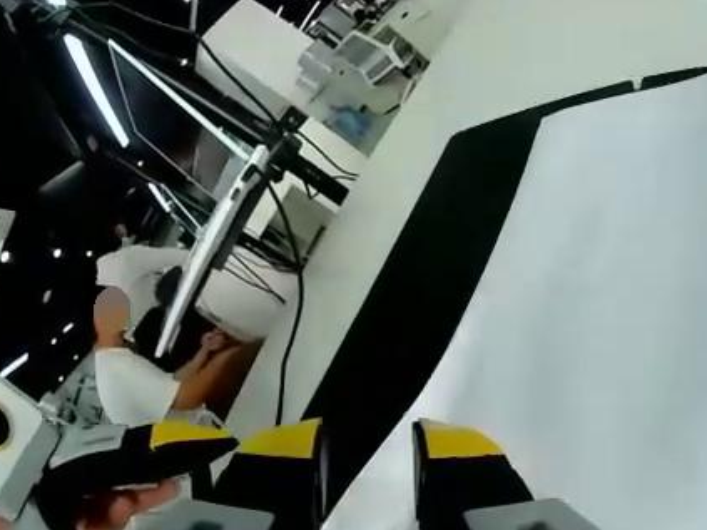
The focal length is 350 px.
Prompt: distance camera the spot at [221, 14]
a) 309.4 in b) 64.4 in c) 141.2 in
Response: c) 141.2 in

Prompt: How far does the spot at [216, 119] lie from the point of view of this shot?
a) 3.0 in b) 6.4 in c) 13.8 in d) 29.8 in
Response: c) 13.8 in

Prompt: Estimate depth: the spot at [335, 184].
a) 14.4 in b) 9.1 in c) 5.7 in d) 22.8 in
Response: d) 22.8 in

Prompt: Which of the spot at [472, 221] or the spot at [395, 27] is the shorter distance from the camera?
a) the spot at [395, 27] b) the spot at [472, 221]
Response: b) the spot at [472, 221]

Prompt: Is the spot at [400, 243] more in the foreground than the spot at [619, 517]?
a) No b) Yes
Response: a) No

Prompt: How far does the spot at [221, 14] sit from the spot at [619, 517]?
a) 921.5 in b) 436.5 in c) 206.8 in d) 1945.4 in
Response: c) 206.8 in

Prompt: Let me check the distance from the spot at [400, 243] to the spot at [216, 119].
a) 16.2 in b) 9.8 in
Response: b) 9.8 in

